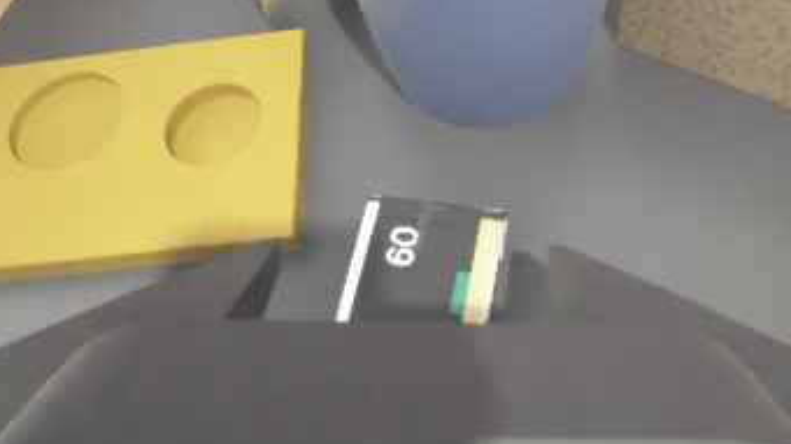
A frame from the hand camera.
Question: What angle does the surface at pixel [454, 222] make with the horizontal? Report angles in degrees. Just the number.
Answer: 0

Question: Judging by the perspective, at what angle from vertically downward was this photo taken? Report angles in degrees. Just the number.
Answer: 28

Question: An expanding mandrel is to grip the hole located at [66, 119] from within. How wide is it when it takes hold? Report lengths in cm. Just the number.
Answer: 4.1

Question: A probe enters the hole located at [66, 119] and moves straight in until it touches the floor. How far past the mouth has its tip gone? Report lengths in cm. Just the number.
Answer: 0.4

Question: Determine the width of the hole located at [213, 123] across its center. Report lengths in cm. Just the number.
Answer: 3.3

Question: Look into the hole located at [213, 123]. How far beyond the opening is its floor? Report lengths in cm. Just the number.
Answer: 0.7

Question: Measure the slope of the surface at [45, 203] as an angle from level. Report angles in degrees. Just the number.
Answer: 0

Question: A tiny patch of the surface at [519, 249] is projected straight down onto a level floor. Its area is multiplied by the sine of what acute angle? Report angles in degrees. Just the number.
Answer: 90

